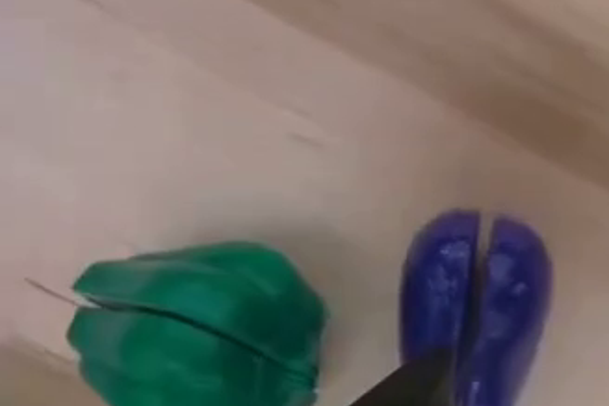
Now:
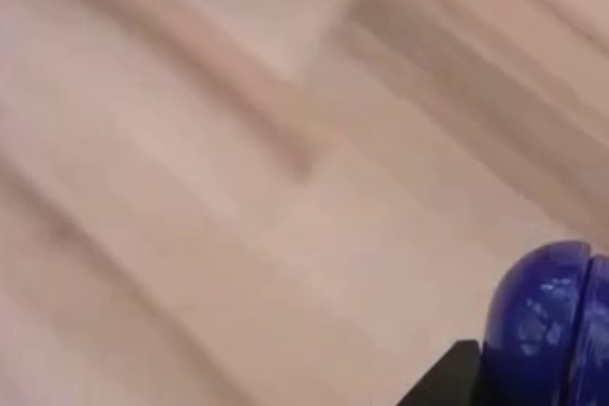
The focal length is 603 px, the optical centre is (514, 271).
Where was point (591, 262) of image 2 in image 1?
moved
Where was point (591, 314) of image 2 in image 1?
moved
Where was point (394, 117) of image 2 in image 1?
out of view
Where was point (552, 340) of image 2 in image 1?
moved
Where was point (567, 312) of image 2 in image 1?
moved
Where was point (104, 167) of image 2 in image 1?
out of view
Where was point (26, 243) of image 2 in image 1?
out of view
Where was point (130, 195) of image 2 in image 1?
out of view
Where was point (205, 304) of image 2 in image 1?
out of view
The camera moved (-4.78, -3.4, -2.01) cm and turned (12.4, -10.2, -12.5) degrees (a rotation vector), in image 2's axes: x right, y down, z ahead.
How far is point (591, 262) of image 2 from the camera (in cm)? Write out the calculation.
Match in image 1: it moved, so can't triangulate
Depth by eye ≈ 8.9 cm
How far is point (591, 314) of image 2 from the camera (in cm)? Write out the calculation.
Match in image 1: it moved, so can't triangulate
Depth by eye ≈ 8.4 cm
